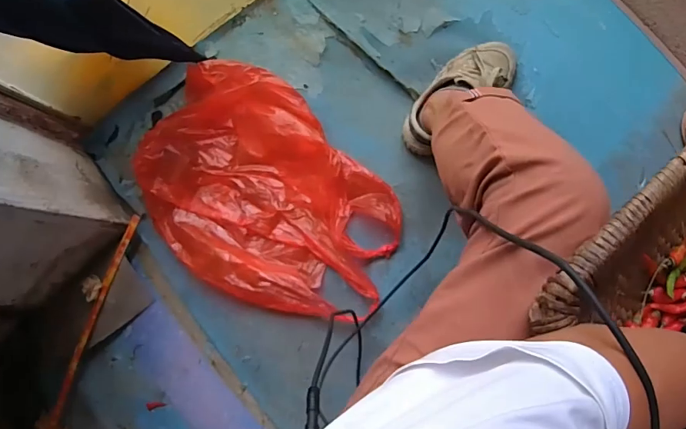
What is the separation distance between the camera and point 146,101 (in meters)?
0.778

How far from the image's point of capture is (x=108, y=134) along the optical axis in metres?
0.771

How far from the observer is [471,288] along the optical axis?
339mm

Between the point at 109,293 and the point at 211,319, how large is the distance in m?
0.182

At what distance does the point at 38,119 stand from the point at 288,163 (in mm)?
409

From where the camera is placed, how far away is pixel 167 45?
0.641 meters

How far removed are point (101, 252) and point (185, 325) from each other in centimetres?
19.0

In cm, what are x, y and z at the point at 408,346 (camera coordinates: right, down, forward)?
(5.1, 10.3, 35.9)

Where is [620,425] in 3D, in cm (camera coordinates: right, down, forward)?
(14.1, 10.3, 19.1)

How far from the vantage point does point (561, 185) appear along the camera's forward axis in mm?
316

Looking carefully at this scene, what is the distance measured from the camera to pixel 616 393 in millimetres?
191

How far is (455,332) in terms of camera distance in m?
0.338

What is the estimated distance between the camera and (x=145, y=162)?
0.707 m

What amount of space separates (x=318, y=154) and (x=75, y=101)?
43.2 centimetres

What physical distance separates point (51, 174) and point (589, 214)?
2.203ft

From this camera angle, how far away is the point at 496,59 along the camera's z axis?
0.690 metres

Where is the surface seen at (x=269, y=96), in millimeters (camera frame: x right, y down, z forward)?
(-114, -184, 715)

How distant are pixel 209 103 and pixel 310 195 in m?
0.221
